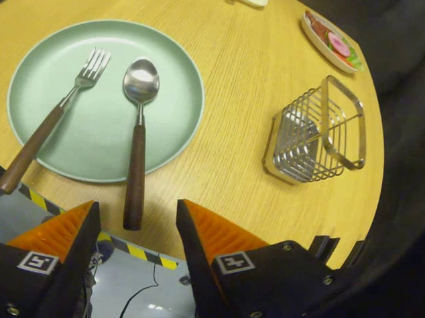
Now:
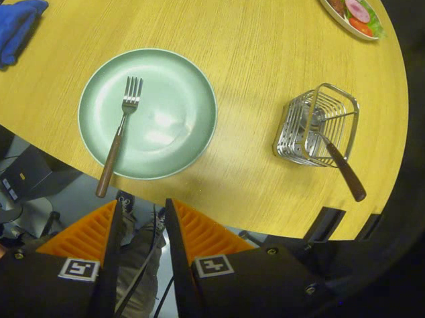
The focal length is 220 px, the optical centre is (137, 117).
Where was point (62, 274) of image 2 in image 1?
on the gripper
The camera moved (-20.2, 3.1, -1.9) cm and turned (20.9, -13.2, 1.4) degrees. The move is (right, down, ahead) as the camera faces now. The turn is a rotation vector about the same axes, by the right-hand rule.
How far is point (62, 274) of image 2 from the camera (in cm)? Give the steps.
Same point in image 1: it moves with the camera, so can't triangulate
Estimated depth ≈ 5.8 cm
